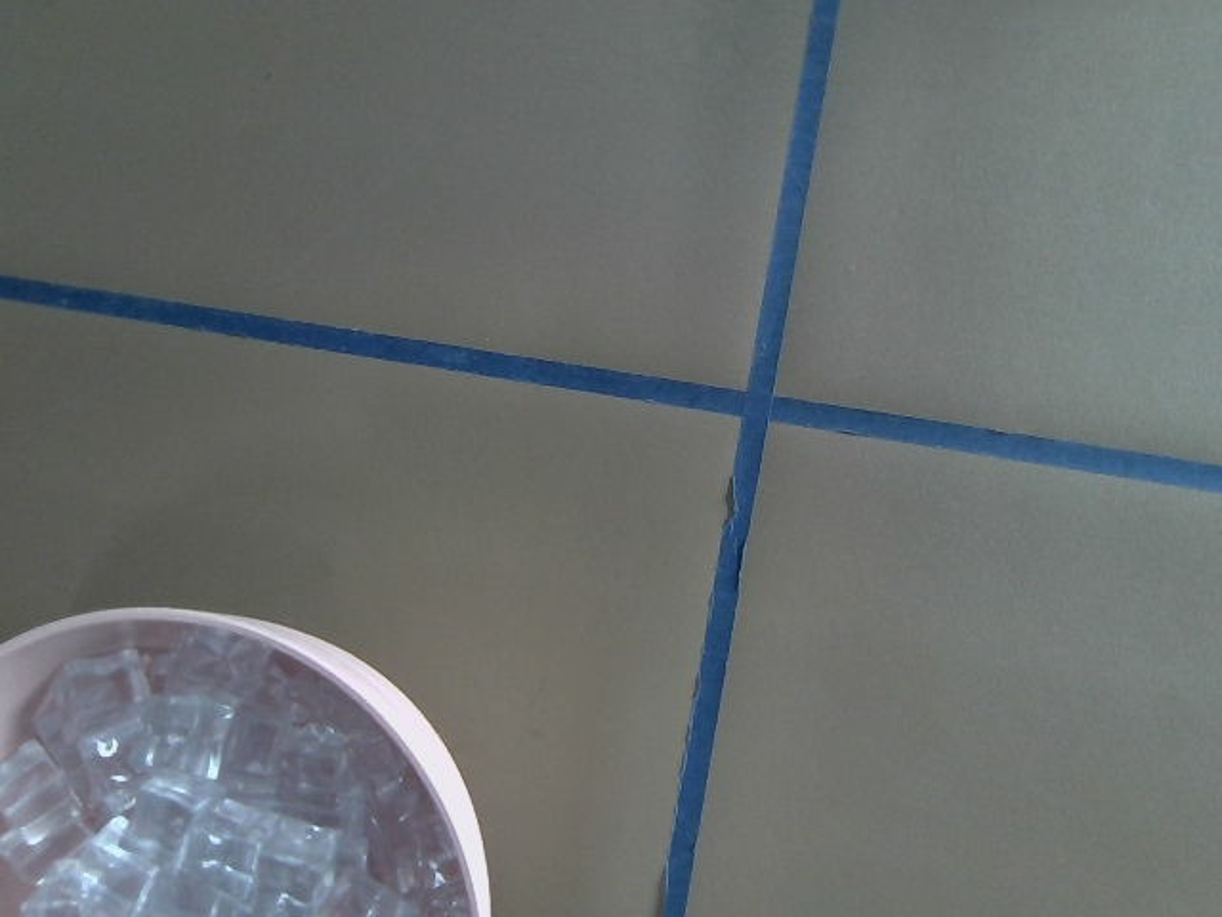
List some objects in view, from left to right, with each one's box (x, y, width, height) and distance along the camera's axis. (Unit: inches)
pink bowl: [0, 608, 491, 309], 10.8 in
clear plastic cube: [0, 739, 90, 146], 11.8 in
clear plastic cube: [23, 818, 134, 99], 11.4 in
clear plastic cube: [76, 703, 71, 115], 11.6 in
clear plastic cube: [130, 772, 93, 92], 11.5 in
clear plastic cube: [137, 693, 98, 86], 11.6 in
clear plastic cube: [162, 629, 109, 72], 11.5 in
clear plastic cube: [176, 799, 101, 103], 11.3 in
clear plastic cube: [256, 818, 84, 97], 11.2 in

